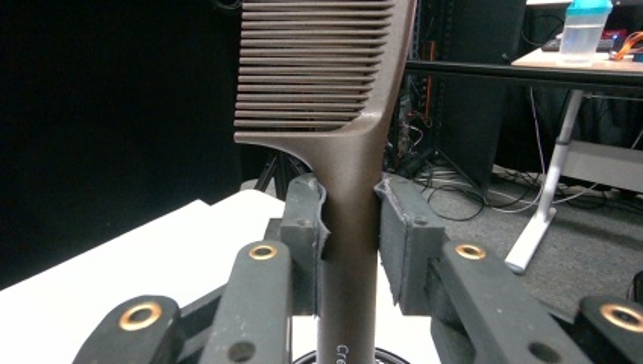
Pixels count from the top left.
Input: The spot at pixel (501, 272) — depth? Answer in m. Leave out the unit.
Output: 0.06
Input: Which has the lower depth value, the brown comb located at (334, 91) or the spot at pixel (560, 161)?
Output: brown comb located at (334, 91)
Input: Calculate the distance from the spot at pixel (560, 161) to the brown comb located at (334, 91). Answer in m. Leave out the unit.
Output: 1.47
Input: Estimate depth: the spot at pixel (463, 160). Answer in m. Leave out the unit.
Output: 1.66
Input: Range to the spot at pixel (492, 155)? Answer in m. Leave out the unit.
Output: 1.44
